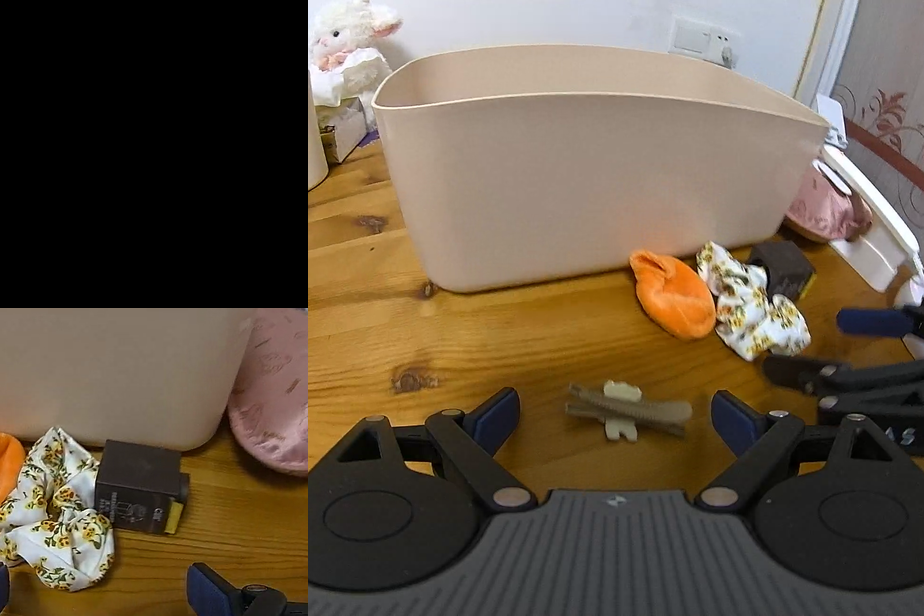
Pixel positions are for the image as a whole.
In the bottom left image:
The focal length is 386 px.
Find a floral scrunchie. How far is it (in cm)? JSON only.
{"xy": [62, 526], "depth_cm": 17.0}
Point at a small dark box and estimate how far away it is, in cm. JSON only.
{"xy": [139, 492], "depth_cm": 17.8}
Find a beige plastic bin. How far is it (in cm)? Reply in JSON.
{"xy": [29, 341], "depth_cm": 17.6}
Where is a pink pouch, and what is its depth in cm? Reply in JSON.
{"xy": [292, 403], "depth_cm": 20.6}
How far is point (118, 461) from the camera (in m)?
0.188
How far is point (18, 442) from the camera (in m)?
0.211
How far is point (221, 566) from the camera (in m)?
0.185
